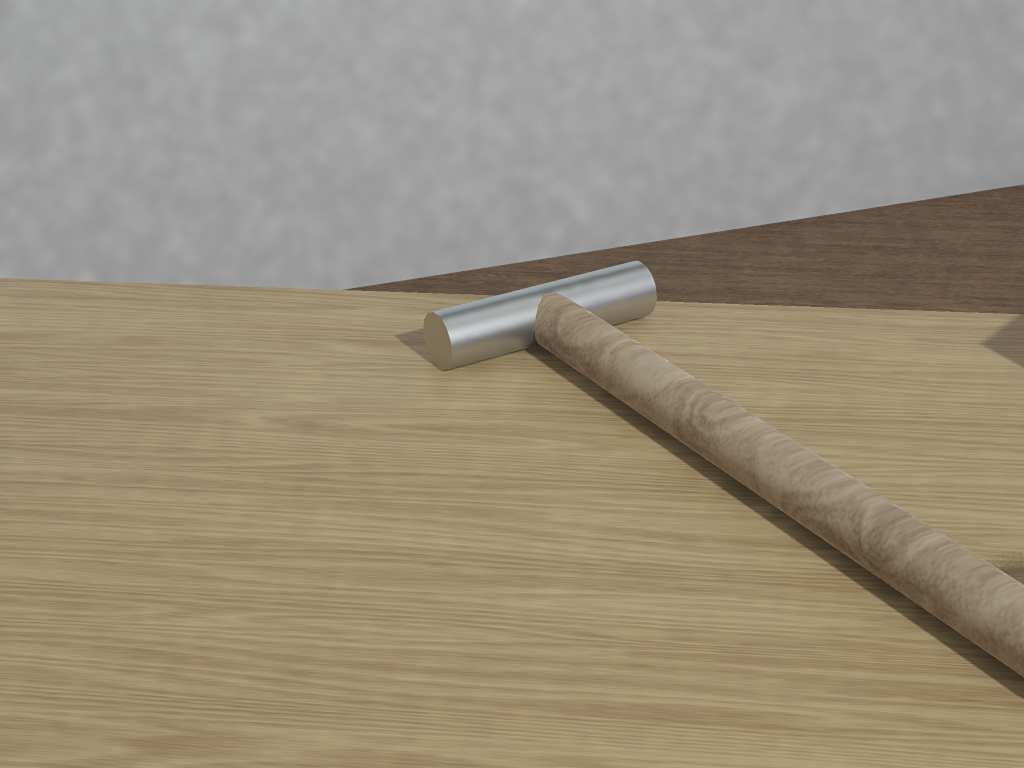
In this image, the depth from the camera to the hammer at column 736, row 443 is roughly 63.4cm.
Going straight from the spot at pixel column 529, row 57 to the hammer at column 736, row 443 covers 245.5cm.
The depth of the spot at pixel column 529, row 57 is 300.9cm.
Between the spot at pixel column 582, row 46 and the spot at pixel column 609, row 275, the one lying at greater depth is the spot at pixel column 582, row 46.
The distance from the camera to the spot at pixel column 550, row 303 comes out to 74.4cm.
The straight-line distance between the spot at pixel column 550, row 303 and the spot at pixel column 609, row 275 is 4.0cm.
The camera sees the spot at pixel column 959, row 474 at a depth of 65.2cm.
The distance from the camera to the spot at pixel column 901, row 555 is 56.4cm.
